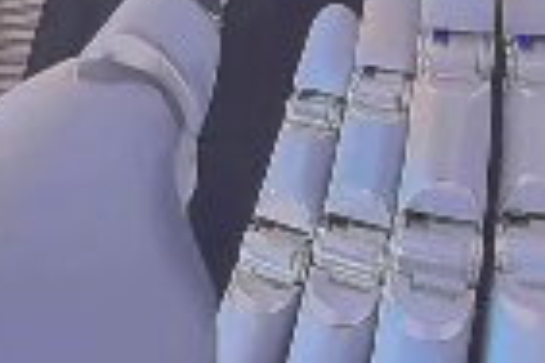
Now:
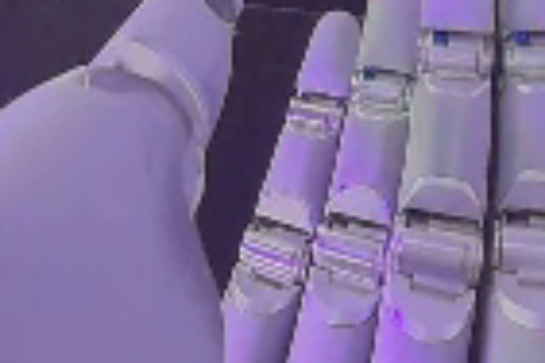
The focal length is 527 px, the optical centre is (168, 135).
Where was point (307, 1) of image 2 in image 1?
out of view
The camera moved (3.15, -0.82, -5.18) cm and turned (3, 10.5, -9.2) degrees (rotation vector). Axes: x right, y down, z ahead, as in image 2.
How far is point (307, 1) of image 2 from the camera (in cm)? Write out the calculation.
In image 1: out of view, so can't triangulate
Estimated depth ≈ 78.8 cm
